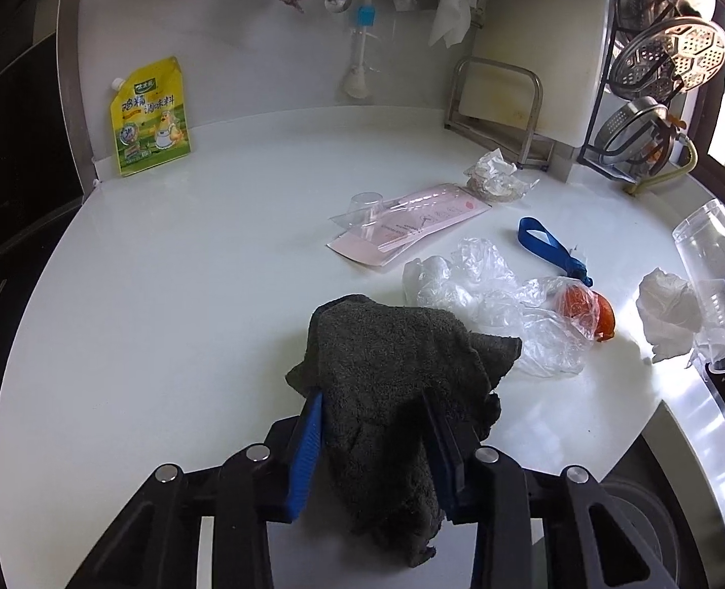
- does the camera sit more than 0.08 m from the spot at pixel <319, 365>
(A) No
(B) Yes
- B
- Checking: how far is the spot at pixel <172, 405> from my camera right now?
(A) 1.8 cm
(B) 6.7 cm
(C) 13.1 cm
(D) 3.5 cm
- C
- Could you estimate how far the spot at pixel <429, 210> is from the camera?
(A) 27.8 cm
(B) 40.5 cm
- A
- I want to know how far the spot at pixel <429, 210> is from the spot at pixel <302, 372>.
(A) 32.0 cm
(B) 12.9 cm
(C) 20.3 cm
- C
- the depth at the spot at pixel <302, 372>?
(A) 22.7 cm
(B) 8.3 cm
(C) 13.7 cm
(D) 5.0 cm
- C
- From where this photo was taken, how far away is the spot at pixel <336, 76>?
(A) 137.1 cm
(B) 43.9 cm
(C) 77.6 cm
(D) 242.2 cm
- B
